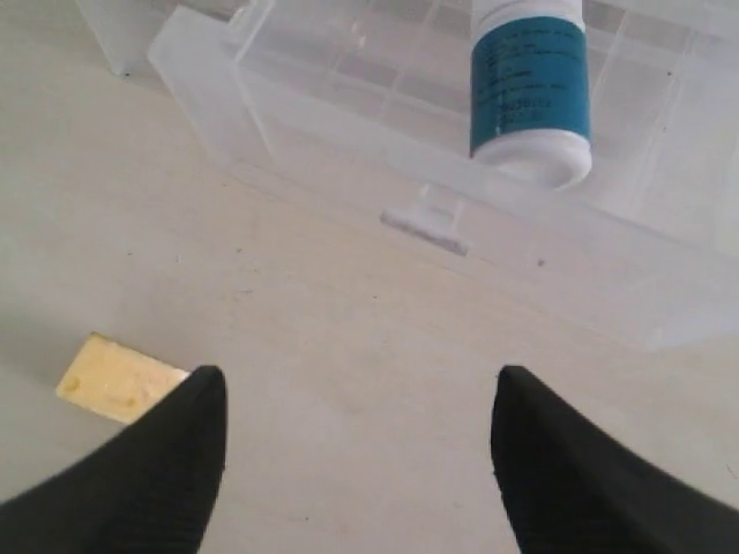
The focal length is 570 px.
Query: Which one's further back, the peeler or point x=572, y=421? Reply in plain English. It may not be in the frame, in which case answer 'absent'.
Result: absent
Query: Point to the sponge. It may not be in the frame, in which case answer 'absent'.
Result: x=117, y=379
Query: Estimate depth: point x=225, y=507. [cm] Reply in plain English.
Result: Along the camera's viewing axis, point x=225, y=507 is 29.5 centimetres out.
